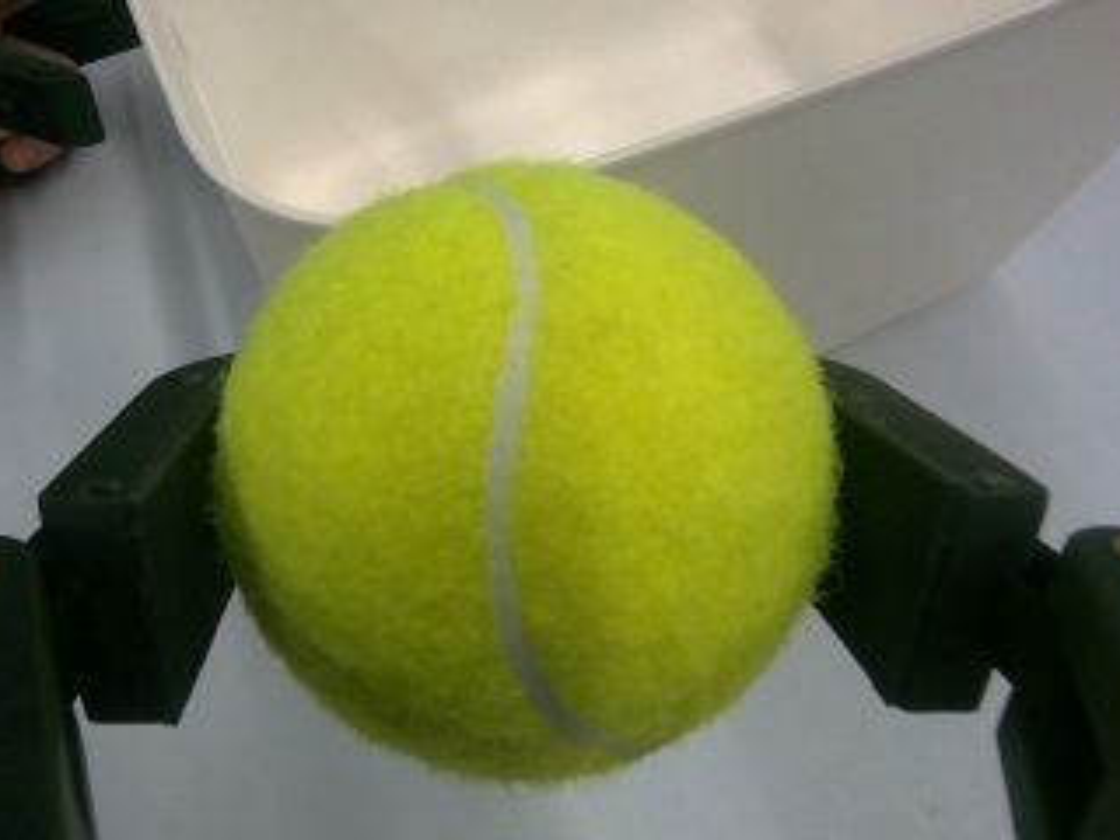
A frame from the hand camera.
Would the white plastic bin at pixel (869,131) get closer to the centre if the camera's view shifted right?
yes
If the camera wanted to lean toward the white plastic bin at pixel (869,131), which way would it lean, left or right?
right
